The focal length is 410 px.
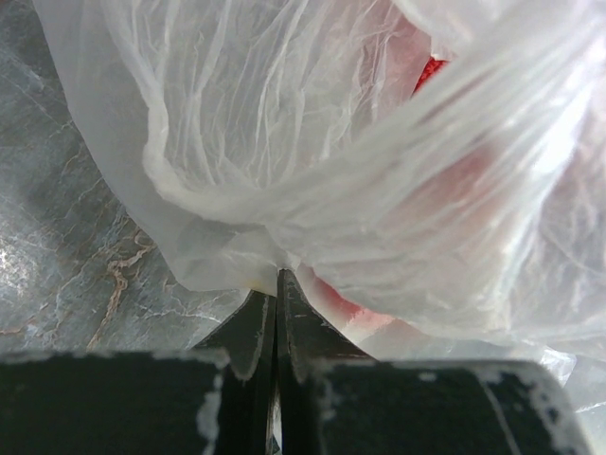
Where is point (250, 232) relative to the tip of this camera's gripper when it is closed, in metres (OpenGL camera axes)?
(-0.011, 0.017, -0.005)

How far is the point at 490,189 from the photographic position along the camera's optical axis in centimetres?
16.8

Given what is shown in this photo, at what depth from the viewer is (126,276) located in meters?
0.153

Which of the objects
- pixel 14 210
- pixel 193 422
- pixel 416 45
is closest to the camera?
pixel 193 422

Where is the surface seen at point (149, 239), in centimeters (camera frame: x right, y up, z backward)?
(-5.9, -0.5, -15.5)

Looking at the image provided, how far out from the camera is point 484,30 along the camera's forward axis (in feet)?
0.509

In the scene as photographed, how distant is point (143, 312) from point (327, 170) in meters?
0.091

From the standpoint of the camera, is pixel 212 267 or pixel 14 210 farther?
pixel 212 267

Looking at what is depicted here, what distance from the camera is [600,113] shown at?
0.553 ft

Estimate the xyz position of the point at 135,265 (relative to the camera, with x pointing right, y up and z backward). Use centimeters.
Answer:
(-6.4, -1.5, -15.4)

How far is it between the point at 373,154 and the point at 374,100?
0.022 metres

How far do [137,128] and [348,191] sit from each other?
80 mm

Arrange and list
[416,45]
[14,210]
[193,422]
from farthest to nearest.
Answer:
1. [416,45]
2. [14,210]
3. [193,422]

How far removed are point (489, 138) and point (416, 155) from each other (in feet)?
0.098

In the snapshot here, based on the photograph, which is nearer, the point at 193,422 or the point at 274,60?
the point at 193,422

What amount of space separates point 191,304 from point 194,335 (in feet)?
0.045

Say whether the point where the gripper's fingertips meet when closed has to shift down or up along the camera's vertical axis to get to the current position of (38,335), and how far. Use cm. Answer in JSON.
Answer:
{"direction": "down", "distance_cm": 1.9}

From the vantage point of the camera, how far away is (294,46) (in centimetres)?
14.8

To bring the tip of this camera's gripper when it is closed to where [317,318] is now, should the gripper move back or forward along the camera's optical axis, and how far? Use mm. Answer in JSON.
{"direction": "back", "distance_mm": 50}

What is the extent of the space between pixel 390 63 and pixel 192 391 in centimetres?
15.3

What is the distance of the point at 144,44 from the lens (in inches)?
5.34

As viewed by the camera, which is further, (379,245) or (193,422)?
(379,245)

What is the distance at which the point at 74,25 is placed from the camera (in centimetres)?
13.0

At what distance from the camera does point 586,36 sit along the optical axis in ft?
0.526

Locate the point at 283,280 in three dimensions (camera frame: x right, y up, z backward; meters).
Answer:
(-0.006, -0.017, -0.130)

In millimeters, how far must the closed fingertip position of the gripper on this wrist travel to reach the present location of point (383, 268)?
43

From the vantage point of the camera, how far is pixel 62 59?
130mm
